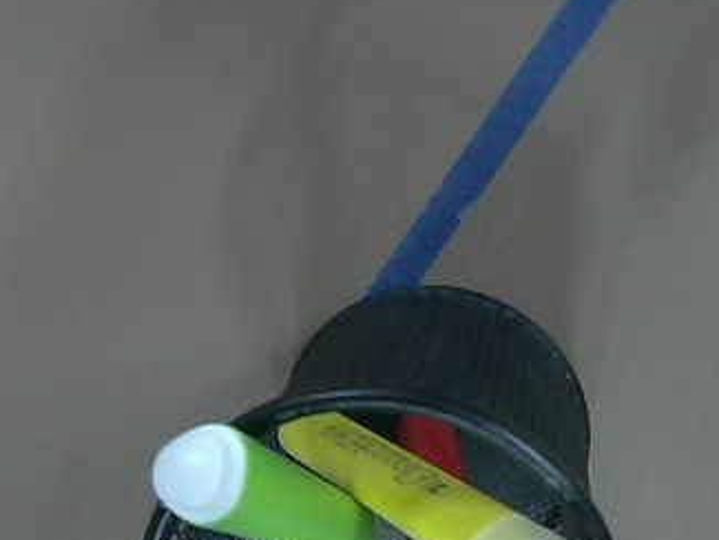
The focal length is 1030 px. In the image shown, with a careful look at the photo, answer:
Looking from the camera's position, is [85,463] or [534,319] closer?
[534,319]

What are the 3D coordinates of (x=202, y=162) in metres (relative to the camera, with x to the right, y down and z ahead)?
(-0.041, -0.028, 0.272)

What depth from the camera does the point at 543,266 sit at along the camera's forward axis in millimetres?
261

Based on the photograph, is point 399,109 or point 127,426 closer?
point 399,109

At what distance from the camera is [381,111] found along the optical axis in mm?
261

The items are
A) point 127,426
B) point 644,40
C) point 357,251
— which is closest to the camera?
point 644,40

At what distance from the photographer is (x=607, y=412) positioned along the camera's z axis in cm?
26.6

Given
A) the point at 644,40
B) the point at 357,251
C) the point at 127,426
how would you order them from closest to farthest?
the point at 644,40 < the point at 357,251 < the point at 127,426

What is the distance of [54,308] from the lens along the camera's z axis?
0.288 m

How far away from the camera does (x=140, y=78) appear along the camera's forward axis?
270 millimetres

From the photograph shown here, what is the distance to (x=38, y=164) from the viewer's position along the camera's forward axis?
280 millimetres

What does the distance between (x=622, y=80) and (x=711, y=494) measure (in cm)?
11.0

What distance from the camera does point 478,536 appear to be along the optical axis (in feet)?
0.605

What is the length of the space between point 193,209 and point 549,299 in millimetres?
97

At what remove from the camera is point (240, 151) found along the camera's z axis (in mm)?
269

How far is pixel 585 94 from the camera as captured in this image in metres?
0.251

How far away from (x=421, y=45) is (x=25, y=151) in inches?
4.33

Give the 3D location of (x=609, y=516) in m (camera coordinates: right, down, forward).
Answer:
(0.067, 0.066, 0.271)

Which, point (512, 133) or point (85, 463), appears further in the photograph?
point (85, 463)

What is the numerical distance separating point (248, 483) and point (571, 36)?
0.144 m

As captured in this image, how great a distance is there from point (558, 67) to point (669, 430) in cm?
9.8

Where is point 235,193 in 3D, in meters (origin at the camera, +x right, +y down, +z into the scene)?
(-0.032, -0.020, 0.272)

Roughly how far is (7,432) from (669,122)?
201 mm
